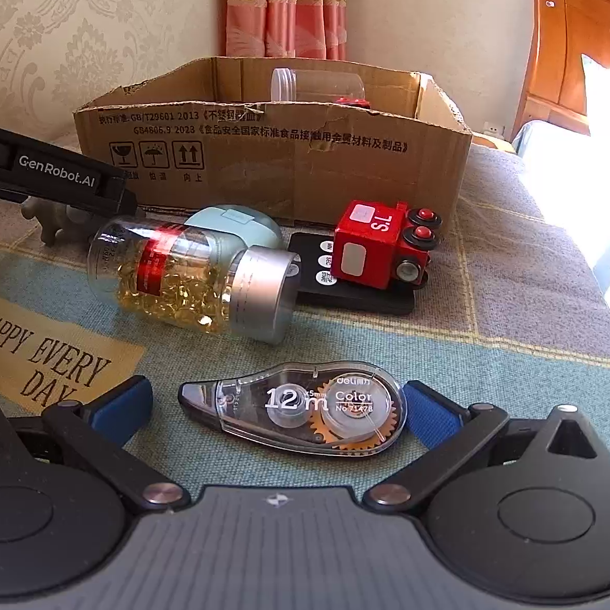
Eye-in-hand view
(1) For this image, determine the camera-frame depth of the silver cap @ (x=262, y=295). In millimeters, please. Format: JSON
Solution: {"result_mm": 145}
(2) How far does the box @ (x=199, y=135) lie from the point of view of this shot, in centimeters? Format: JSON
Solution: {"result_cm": 21.0}
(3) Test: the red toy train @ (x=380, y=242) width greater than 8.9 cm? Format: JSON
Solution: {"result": false}
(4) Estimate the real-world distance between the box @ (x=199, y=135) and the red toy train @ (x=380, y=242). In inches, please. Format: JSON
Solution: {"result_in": 4.8}
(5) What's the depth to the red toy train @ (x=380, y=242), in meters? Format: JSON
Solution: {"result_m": 0.170}
